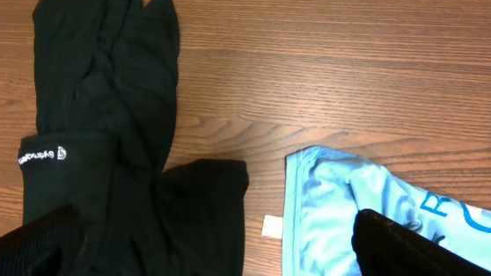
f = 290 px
the black garment at pixel (105, 91) side relative to gripper (left/right): left
